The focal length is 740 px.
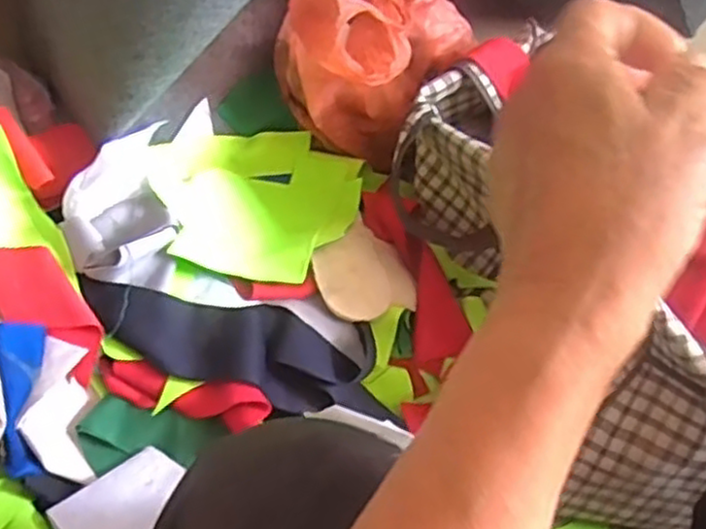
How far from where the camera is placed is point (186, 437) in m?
0.574

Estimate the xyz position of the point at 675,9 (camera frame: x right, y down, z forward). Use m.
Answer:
(0.350, -0.277, 0.800)

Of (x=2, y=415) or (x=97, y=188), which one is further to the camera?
(x=97, y=188)

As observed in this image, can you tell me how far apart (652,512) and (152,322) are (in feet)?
1.453

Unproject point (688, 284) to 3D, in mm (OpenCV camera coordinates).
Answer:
(281, 17, 617)

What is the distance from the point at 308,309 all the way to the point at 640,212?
453 millimetres

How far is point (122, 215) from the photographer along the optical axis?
0.593 metres

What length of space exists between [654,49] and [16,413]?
1.473ft

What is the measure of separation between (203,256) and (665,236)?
0.449 m

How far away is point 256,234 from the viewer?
65.5 cm

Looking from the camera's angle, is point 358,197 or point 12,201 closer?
point 12,201

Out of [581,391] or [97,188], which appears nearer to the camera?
[581,391]

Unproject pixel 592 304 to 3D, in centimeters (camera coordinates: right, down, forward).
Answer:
(6.2, 1.0, 19.1)

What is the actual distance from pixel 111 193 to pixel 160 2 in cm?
17.7

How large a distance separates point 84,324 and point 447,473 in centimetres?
42.8

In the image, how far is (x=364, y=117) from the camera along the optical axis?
738mm

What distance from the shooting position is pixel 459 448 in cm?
19.1

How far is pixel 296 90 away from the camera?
0.705 m

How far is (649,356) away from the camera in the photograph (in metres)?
0.590

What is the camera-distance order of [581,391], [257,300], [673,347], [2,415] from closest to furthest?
1. [581,391]
2. [2,415]
3. [673,347]
4. [257,300]

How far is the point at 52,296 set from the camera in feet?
1.827

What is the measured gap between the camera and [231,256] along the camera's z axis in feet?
1.996

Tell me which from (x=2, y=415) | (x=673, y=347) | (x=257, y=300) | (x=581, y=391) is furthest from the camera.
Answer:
(x=257, y=300)
